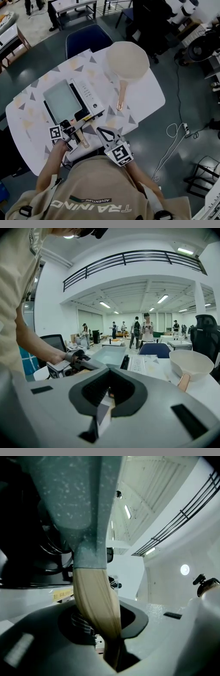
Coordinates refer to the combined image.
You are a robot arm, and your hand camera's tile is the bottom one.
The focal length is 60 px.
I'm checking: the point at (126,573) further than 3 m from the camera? yes
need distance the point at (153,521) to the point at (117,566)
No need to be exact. 2.6 m
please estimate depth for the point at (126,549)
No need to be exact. 3.4 m
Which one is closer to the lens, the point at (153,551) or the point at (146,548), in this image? the point at (146,548)
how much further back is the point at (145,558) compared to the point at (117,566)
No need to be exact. 1.9 m
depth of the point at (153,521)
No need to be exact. 1.5 m
